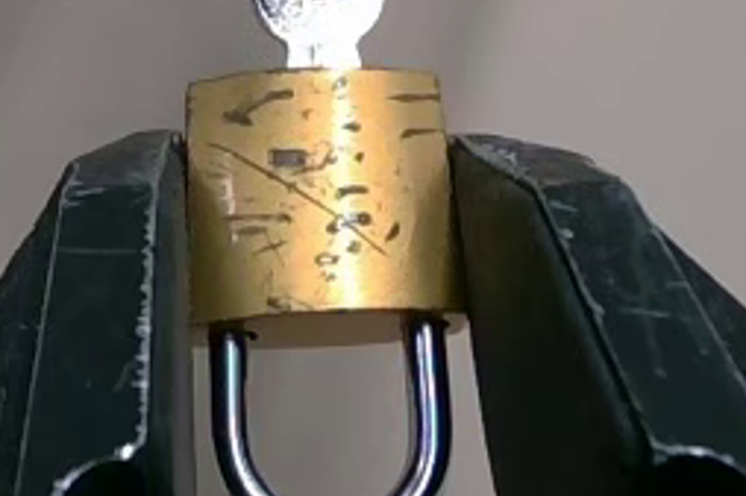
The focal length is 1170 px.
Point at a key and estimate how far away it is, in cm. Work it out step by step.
Pixel: (318, 10)
Edges: (256, 13), (380, 13)
Apparent span = 380 - 256 = 124 px
Actual span ≈ 1.1 cm
Depth = focal length * actual span / apparent span = 1170 * 1.1 / 124 = 10.4 cm
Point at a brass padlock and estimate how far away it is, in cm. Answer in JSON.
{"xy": [318, 203], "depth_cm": 9.4}
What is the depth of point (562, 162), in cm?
9.0
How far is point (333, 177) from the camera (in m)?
0.10
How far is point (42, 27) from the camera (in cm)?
21.1
